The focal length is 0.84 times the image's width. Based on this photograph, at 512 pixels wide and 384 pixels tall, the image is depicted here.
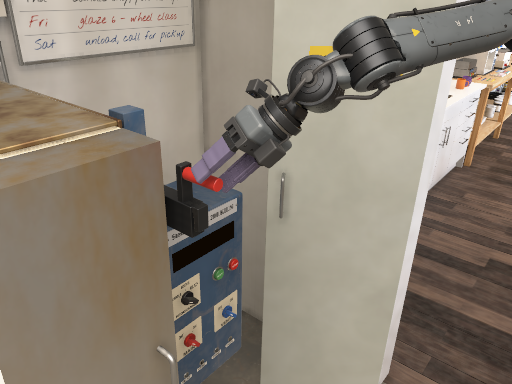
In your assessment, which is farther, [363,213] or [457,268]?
[457,268]

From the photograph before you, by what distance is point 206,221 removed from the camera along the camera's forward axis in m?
0.73

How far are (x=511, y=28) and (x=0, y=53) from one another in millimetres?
1454

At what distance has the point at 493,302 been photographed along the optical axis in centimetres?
270.4

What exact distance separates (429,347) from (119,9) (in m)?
2.25

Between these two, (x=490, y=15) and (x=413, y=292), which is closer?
(x=490, y=15)

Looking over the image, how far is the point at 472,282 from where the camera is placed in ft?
9.46

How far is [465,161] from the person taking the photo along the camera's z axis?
477.2cm

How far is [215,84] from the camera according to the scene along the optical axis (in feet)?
6.98

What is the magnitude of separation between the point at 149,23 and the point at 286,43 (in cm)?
75.3

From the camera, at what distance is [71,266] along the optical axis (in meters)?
0.61

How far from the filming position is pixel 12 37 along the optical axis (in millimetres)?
1454

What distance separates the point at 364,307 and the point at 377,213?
1.445ft

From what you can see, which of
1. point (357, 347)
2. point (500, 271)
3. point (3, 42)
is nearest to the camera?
point (3, 42)

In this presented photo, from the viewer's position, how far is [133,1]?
174.7cm

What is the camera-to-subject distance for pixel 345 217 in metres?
1.62

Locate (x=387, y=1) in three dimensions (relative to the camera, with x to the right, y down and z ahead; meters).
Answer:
(0.393, -0.570, 1.292)

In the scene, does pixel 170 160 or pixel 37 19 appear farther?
pixel 170 160

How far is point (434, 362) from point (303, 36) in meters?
1.82

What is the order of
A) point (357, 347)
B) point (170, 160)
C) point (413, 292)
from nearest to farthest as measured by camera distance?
point (357, 347)
point (170, 160)
point (413, 292)

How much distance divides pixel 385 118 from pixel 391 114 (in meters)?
0.02

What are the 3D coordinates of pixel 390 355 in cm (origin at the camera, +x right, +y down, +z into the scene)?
(65.5, 79.6, 210.4)

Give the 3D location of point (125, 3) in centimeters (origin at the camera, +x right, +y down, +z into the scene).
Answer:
(-52.0, -75.2, 172.2)
